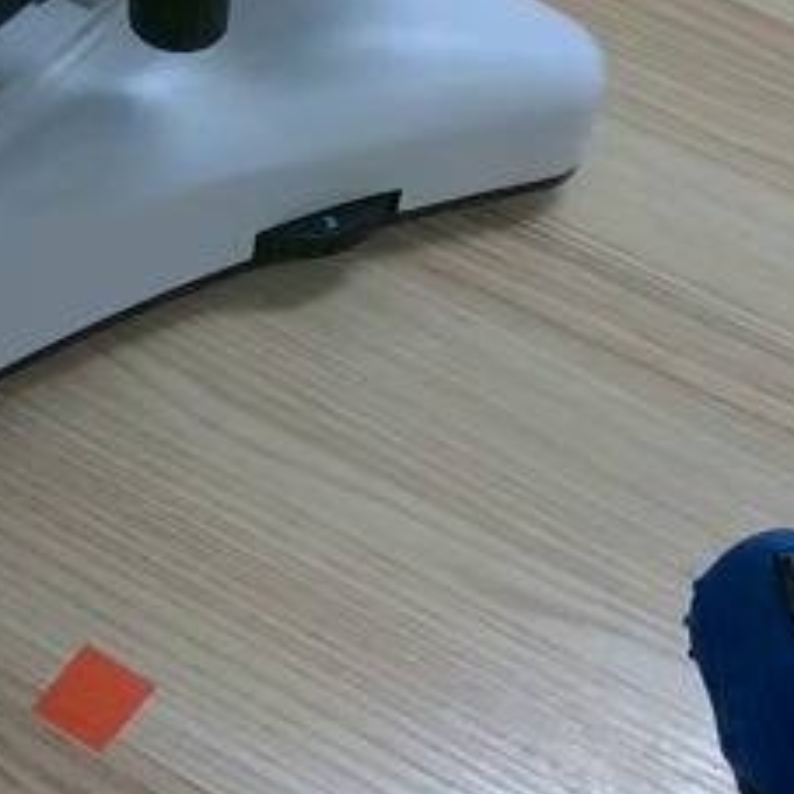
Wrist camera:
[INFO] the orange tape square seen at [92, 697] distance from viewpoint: 12.0 inches
